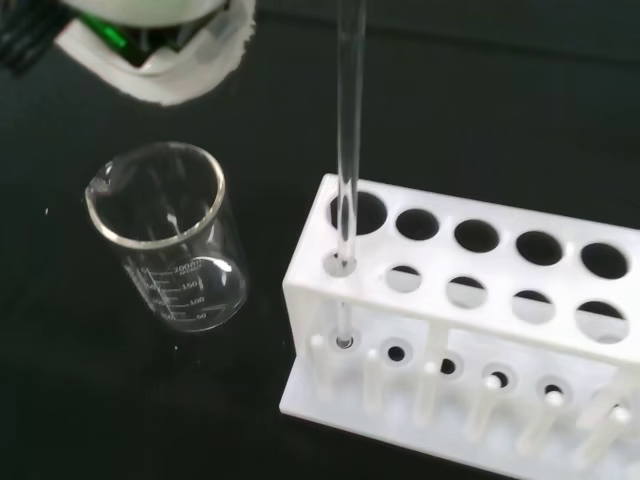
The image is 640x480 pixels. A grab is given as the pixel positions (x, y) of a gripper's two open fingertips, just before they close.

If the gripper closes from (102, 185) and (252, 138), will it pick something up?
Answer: No

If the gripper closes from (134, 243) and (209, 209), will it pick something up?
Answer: No

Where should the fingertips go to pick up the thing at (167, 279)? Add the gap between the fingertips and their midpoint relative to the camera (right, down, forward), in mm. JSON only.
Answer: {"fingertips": [[89, 258], [249, 195]], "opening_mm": 89, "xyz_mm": [-80, -8, 327]}

